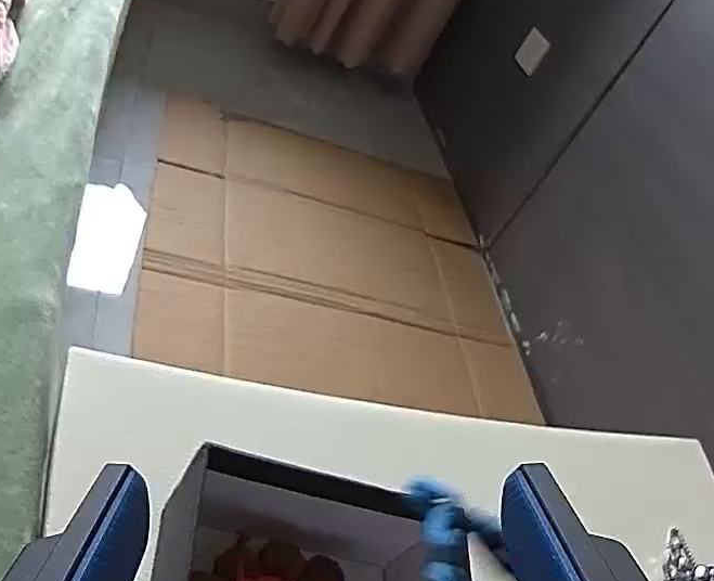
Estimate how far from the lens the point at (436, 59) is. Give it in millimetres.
1729 millimetres.

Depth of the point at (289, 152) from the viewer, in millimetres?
1311 millimetres.

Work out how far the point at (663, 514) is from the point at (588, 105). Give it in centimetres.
93.6 centimetres.

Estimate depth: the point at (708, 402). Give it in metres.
0.811 metres.

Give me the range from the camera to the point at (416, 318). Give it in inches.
44.6 inches.

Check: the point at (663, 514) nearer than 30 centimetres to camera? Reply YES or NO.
NO.

